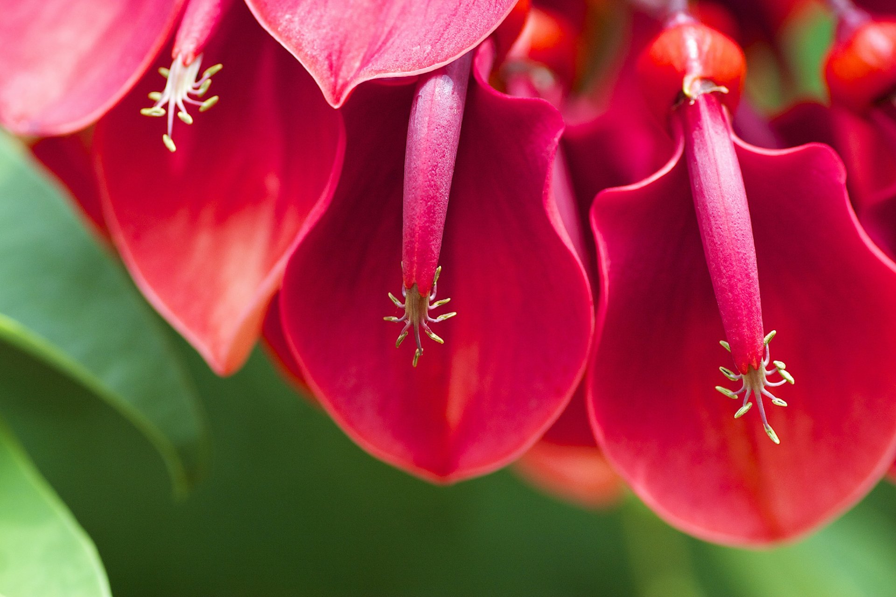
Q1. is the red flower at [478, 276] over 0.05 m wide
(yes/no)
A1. No

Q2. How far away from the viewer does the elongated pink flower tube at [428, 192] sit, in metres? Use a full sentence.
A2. The estimated depth of the elongated pink flower tube at [428, 192] from the camera is 0.129 m.

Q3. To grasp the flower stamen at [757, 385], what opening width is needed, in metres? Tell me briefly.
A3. The flower stamen at [757, 385] has a width of 0.008 m.

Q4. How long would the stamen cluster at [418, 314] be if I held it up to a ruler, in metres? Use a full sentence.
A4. The object referred to as the stamen cluster at [418, 314] is roughly 0.011 m long.

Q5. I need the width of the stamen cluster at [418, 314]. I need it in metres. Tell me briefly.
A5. In reality, the stamen cluster at [418, 314] is 0.007 m wide.

